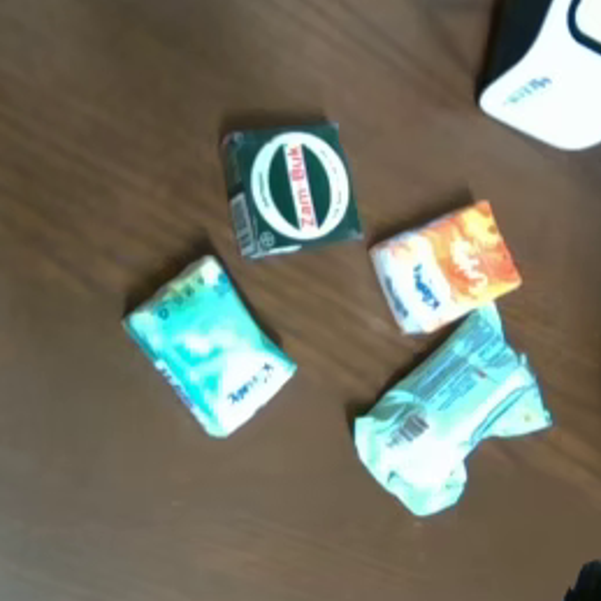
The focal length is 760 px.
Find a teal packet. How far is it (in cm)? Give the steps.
Location: (223, 365)
Endpoints: (164, 286), (261, 408)
Size in pixels = √((261 - 164)² + (408 - 286)²) = 156 px
Actual size ≈ 7.6 cm
Distance from the camera = focal length × actual size / size in pixels = 760 × 7.6 / 156 = 37.0 cm
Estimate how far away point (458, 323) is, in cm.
43.8
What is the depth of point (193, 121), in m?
0.40
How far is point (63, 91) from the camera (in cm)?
37.6
